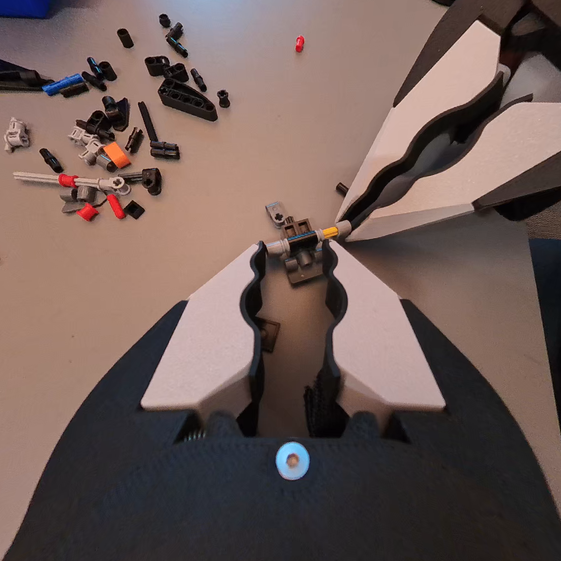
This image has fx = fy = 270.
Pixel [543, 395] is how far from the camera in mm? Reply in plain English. 144 mm.
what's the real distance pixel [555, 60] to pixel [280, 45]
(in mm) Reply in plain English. roughly 173 mm
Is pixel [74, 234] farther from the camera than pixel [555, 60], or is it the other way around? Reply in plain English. Pixel [74, 234] is farther.
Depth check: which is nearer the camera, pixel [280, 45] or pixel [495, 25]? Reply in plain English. Pixel [495, 25] is closest.
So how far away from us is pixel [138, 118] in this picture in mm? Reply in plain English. I'd say 181 mm.
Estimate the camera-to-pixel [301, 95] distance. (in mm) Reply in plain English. I'd estimate 189 mm.
